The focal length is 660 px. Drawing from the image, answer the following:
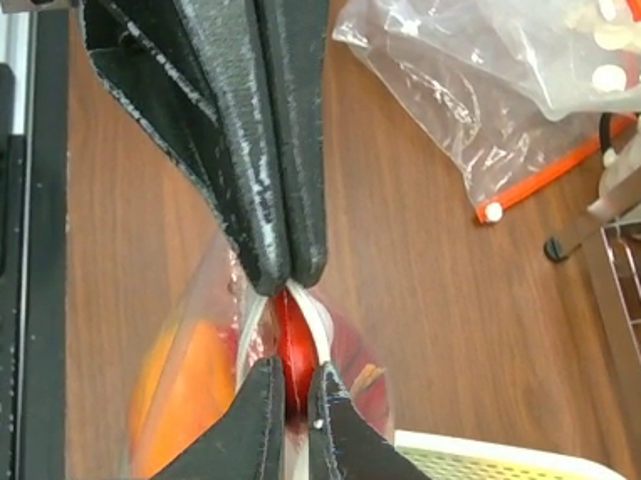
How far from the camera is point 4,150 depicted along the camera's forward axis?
54.5 centimetres

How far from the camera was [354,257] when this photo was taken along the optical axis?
1.818ft

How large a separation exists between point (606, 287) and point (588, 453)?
132 mm

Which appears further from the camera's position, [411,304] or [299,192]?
[411,304]

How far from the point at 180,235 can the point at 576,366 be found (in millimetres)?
343

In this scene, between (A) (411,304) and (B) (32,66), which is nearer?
(A) (411,304)

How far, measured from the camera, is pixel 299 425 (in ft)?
0.431

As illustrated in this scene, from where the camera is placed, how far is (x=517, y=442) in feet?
1.666

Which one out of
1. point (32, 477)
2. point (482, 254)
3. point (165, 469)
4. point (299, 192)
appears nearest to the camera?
point (165, 469)

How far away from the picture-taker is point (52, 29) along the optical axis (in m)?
0.613

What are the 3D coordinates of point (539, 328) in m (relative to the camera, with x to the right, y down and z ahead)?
(0.182, 0.074, 0.548)

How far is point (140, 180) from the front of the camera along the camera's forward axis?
0.562m

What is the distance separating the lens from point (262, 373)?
12.9 cm

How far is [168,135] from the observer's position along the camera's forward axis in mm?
158

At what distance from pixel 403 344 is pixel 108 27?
1.339 ft

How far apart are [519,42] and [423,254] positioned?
19.7 cm

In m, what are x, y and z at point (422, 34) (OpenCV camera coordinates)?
(0.086, -0.173, 0.576)

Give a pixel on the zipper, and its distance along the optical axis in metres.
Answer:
[250,334], 0.148 metres
